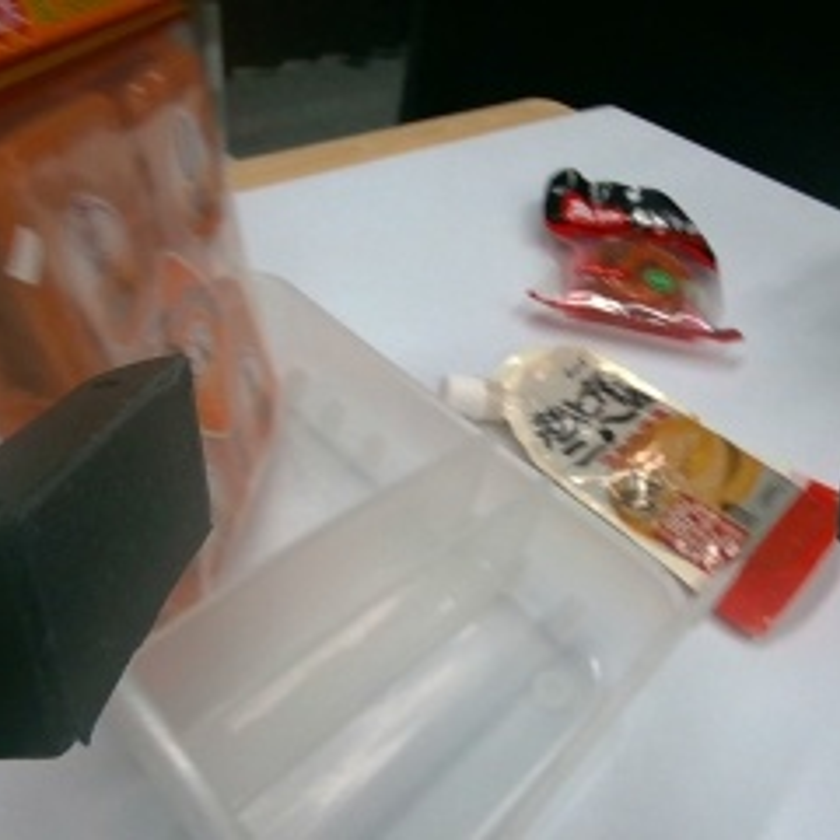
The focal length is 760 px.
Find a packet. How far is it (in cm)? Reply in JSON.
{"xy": [729, 523], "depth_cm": 29.7}
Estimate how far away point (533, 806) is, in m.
0.213
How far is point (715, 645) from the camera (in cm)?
27.6
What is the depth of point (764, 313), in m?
0.463
